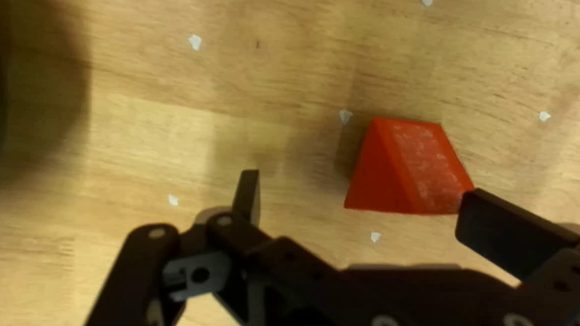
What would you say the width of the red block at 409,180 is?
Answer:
2 in.
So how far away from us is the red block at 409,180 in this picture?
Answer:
6 in.
